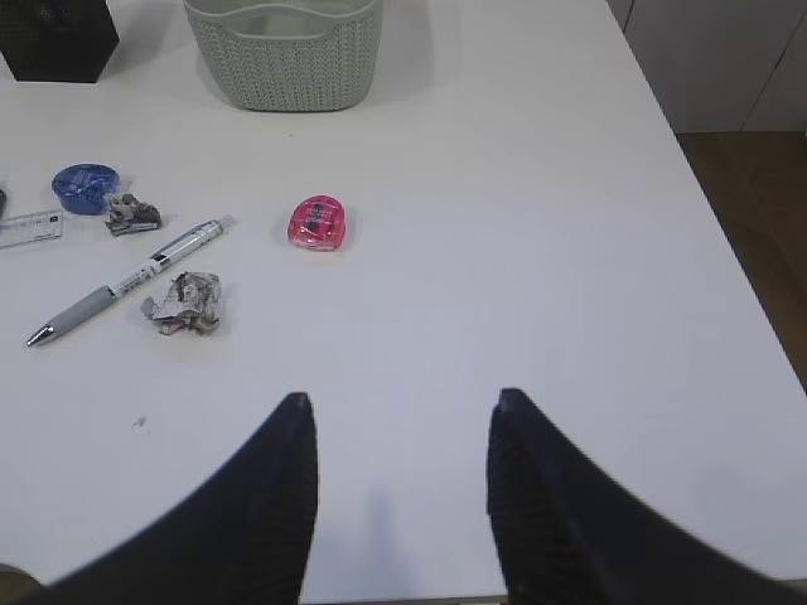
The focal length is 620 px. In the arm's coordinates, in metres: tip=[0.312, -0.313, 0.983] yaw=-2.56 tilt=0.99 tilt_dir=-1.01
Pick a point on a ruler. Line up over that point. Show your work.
Ruler: pixel (43, 226)
Where the gripper would land: (384, 570)
Gap right in the picture: about -0.233 m
Gap up in the picture: about 0.224 m
Picture right, in the arm's axes = (cos(yaw), sin(yaw)) = (cos(-2.56), sin(-2.56)) = (-0.836, -0.549)
Picture up, in the arm's axes = (-sin(yaw), cos(yaw)) = (0.549, -0.836)
Move = gap right * picture right + gap up * picture up = -0.233 * (-0.836, -0.549) + 0.224 * (0.549, -0.836) = (0.318, -0.059) m
Goal = tip + move = (0.312, -0.313) + (0.318, -0.059) = (0.630, -0.372) m
Length of the move = sqrt(0.318^2 + (-0.059)^2) = 0.323 m
Lined up before moving (within 0.02 m)? 0.323 >= 0.02, so no
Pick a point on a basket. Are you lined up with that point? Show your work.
Basket: pixel (293, 56)
Where the gripper would land: (384, 570)
Gap right in the picture: about -0.069 m
Gap up in the picture: about 0.356 m
Picture right, in the arm's axes = (cos(yaw), sin(yaw)) = (cos(-2.56), sin(-2.56)) = (-0.836, -0.549)
Picture up, in the arm's axes = (-sin(yaw), cos(yaw)) = (0.549, -0.836)
Move = gap right * picture right + gap up * picture up = -0.069 * (-0.836, -0.549) + 0.356 * (0.549, -0.836) = (0.253, -0.260) m
Goal = tip + move = (0.312, -0.313) + (0.253, -0.260) = (0.565, -0.573) m
Length of the move = sqrt(0.253^2 + (-0.260)^2) = 0.363 m
Lined up (within 0.02 m)? 0.363 >= 0.02, so no
